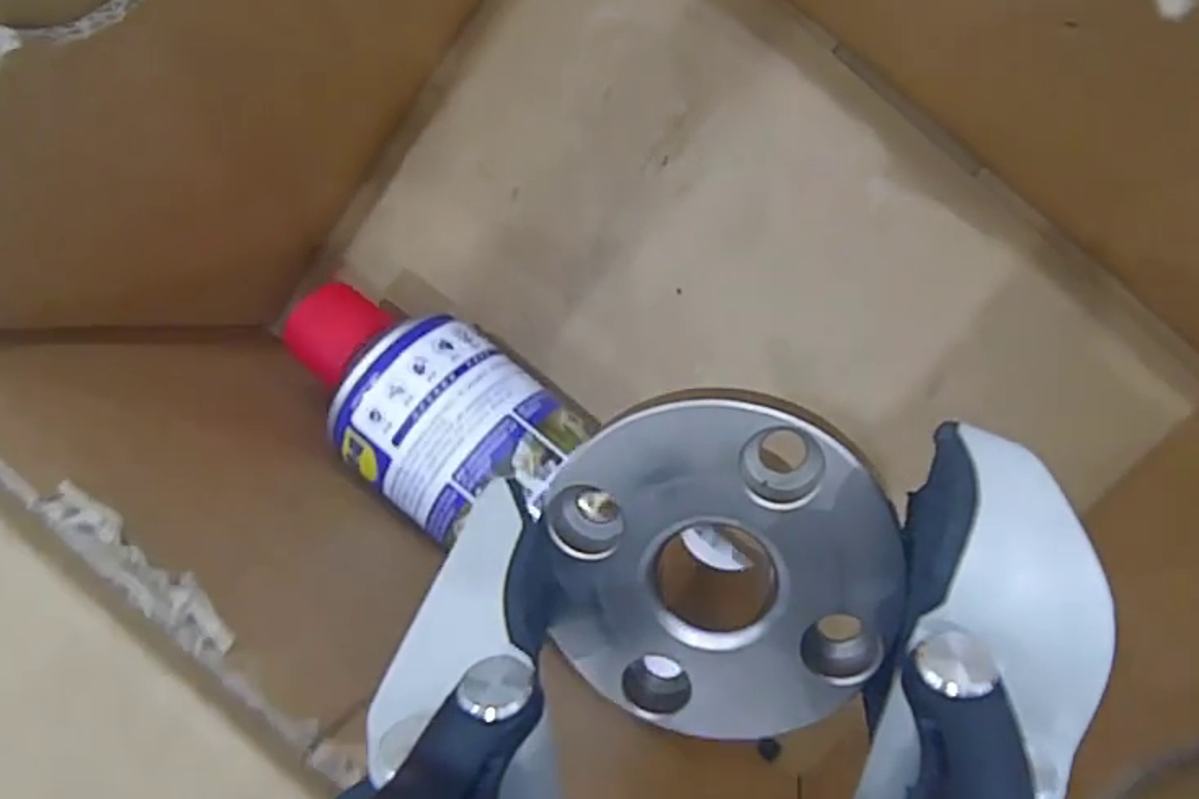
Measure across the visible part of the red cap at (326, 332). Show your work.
Actual size ~ 3.2 cm
Edges: (299, 363), (362, 294)
Apparent size = sqrt((362 - 299)**2 + (363 - 294)**2) = 93 px
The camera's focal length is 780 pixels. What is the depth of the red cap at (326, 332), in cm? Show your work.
Depth = focal length * actual size / apparent size = 780 * 3.2 / 93 = 26.8 cm
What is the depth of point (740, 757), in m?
0.30
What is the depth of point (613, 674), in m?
0.12
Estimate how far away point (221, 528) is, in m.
0.21
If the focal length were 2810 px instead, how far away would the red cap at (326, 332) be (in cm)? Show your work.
Depth = focal length * actual size / apparent size = 2810 * 3.2 / 93 = 96.7 cm
